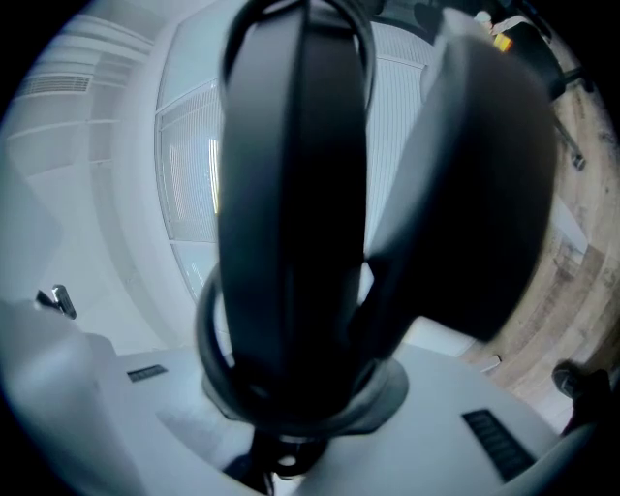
pixel (191, 179) observed depth:
74cm
range delta pixel (184, 213) minus pixel (200, 134):
25cm
less depth (pixel (193, 301) vs pixel (188, 334)):
Pixel (193, 301)
further back: pixel (201, 271) or pixel (193, 188):
Pixel (201, 271)
est. distance pixel (193, 188) to pixel (200, 134):
34cm
